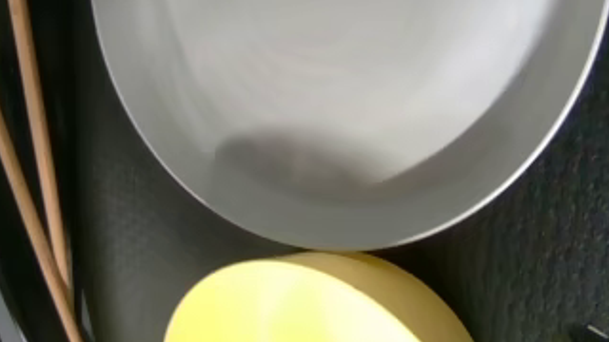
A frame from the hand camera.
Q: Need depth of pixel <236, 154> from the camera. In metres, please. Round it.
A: 0.24
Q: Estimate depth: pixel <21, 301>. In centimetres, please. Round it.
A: 33
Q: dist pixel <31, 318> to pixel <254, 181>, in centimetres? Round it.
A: 17
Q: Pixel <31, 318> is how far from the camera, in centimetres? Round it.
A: 33
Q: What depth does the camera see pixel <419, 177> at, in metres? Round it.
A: 0.20
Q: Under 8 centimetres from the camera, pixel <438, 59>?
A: nope
